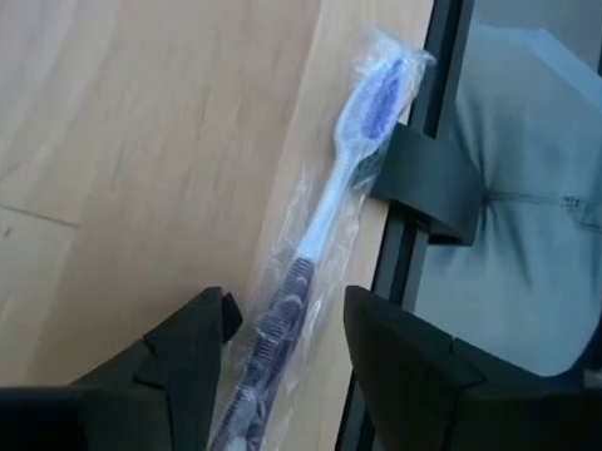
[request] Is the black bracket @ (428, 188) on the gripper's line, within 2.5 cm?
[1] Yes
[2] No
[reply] 2
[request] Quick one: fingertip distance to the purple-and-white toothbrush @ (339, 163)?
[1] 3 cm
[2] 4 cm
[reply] 2
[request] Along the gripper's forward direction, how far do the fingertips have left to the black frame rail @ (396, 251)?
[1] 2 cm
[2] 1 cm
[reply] 1
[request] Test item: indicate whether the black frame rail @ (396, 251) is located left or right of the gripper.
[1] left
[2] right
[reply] 2
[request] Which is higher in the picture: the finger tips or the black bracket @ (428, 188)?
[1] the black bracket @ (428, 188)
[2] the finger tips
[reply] 1
